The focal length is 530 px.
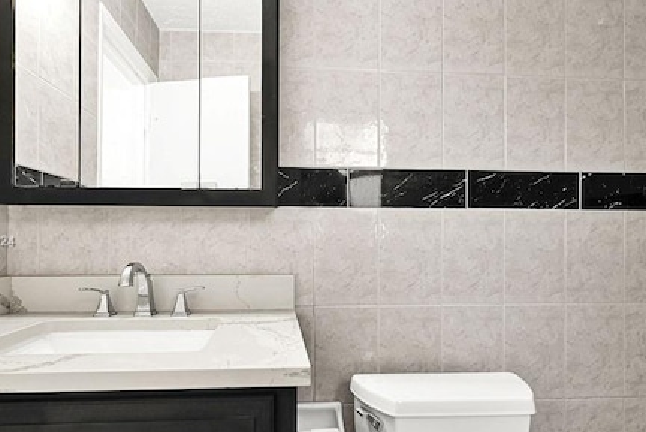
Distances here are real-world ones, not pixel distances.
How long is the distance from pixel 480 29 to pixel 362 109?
1.48 feet

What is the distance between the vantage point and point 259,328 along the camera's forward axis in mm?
1250

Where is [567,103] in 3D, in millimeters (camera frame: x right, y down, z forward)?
(762, -348, 1726)

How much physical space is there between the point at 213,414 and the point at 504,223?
1.15 metres

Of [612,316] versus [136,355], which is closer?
[136,355]

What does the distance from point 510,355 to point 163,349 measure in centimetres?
105

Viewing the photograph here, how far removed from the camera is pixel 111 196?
1.48m

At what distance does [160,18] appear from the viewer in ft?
4.96

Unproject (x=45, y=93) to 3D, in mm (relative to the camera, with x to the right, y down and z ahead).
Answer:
(-775, -341, 1471)

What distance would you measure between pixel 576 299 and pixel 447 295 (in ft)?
1.36

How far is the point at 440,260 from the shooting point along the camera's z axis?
165 cm

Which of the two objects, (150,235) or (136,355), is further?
(150,235)

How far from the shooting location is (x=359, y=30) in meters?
1.65

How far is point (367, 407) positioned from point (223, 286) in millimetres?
529

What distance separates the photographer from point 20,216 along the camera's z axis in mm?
1509

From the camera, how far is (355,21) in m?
1.65

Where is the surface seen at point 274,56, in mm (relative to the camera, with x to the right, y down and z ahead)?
(-140, -452, 1531)

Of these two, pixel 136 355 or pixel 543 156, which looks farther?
pixel 543 156

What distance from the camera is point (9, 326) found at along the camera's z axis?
124 cm

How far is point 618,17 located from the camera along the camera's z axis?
69.5 inches

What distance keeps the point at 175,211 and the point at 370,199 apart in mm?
585
